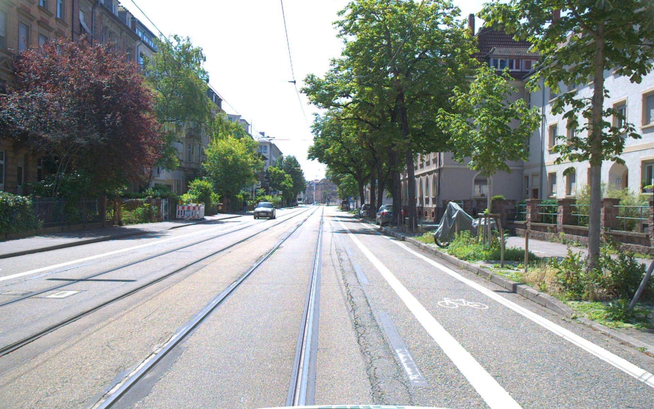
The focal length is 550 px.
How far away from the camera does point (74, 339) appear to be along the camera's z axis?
6064 mm

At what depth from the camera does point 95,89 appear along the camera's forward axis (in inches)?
1021

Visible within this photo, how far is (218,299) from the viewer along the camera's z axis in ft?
28.9

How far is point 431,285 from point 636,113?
20.7 meters

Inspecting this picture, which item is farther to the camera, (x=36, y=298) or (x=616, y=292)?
(x=616, y=292)

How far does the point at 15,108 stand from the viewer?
954 inches

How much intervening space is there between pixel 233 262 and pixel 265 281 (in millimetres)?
3496

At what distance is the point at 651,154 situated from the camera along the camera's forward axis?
24969mm

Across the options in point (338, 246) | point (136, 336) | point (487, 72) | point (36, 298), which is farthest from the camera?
point (338, 246)

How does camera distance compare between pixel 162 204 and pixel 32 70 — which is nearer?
pixel 32 70

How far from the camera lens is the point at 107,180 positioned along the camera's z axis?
90.9ft

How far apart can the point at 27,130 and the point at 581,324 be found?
23.7 m

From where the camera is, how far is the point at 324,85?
1336 inches

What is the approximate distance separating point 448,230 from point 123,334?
14248 mm

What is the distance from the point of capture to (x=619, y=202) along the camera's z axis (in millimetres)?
17475

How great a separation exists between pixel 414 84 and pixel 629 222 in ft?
45.3

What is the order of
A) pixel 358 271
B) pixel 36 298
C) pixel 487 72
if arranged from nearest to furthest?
pixel 36 298
pixel 358 271
pixel 487 72

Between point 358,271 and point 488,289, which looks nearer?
point 488,289

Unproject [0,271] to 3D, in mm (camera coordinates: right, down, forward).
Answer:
(-7190, 1452, 11931)

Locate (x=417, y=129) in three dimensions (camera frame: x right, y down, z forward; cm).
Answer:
(509, -408, 3288)

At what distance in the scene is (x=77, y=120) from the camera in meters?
25.0

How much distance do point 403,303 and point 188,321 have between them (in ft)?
10.9

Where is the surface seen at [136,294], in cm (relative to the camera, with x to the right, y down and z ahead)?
(-325, 148, 912)
